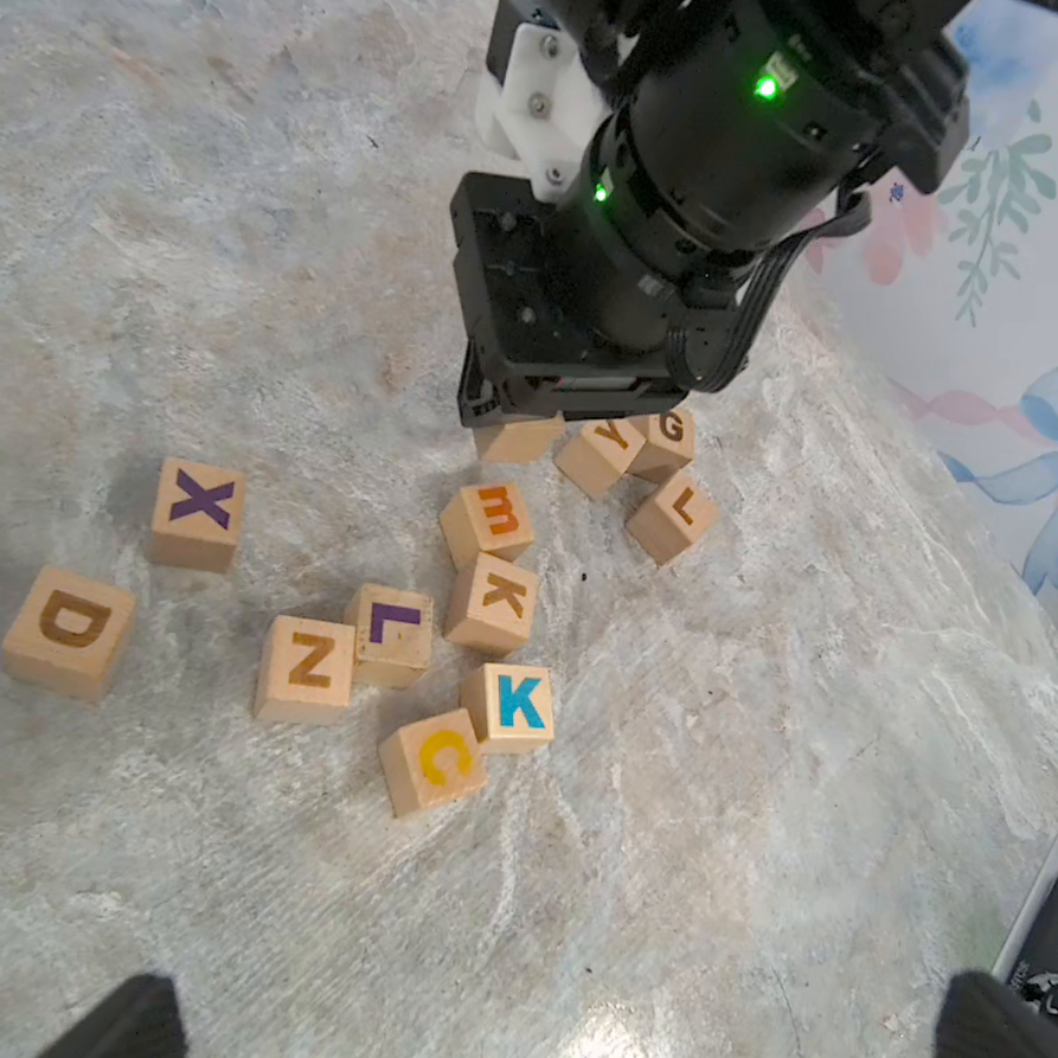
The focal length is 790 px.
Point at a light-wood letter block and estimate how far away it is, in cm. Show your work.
Pixel: (309, 649)
Endpoints: (260, 665), (352, 678)
Apparent size = sqrt((352 - 260)**2 + (678 - 665)**2) = 93 px
True size ~ 3.2 cm
Distance from the camera = focal length * true size / apparent size = 790 * 3.2 / 93 = 27.2 cm
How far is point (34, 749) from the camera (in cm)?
26.7
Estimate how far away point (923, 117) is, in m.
0.180
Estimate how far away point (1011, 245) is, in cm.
57.7
